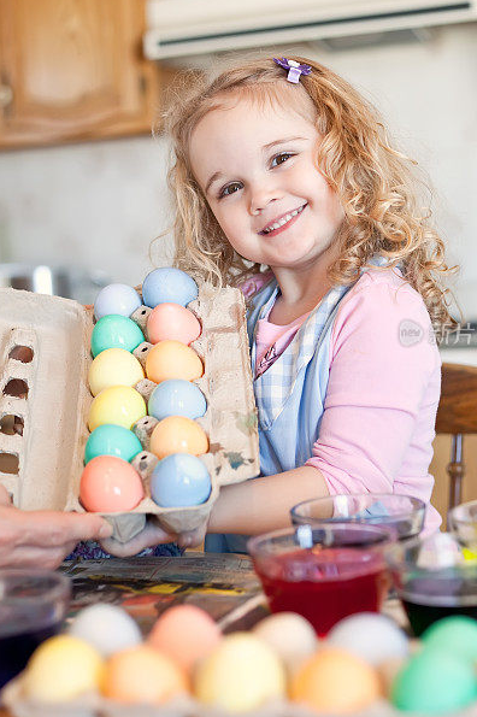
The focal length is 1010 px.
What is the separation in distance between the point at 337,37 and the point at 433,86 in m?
0.34

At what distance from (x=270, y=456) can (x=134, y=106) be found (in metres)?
1.96

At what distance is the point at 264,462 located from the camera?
1.35 meters

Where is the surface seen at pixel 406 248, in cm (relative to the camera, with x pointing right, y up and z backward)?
(23, 15, -134)

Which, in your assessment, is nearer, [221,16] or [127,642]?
[127,642]

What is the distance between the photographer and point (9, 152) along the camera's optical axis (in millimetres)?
3559

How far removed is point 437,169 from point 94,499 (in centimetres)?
234

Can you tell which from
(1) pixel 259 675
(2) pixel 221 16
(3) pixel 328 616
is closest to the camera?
(1) pixel 259 675

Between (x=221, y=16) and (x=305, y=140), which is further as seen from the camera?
(x=221, y=16)

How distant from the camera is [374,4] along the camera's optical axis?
266 cm

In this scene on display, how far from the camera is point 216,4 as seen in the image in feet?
9.25

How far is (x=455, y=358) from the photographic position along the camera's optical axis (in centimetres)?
251

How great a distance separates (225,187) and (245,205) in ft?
0.14

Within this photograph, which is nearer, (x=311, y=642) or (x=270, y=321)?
(x=311, y=642)

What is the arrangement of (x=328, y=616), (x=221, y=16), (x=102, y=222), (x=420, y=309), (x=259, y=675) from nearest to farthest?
(x=259, y=675), (x=328, y=616), (x=420, y=309), (x=221, y=16), (x=102, y=222)

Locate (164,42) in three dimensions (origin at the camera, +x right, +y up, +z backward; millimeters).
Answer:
(-214, 909, -2885)

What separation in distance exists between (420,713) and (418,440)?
0.79 metres

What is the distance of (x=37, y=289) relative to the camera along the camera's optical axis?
10.4ft

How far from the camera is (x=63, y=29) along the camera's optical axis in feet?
10.3

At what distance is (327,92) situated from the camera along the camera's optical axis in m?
1.41

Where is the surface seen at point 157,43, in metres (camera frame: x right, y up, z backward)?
(-0.23, 0.91, -2.89)

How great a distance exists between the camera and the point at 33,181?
3539 millimetres

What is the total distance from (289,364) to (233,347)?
0.21 metres
